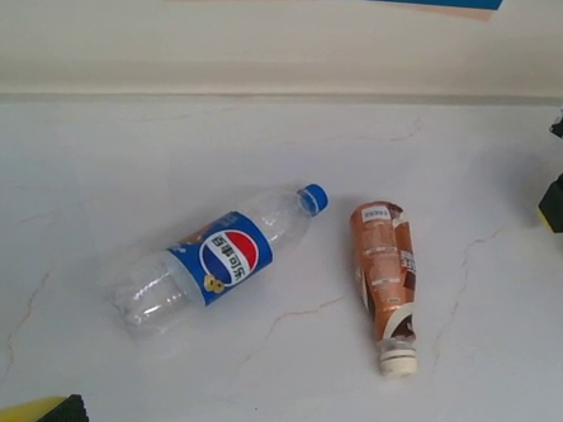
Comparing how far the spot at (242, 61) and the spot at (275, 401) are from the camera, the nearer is the spot at (275, 401).
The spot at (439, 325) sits 48 cm from the camera.
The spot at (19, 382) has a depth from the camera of 40 cm.
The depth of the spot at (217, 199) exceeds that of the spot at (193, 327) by 9 cm.
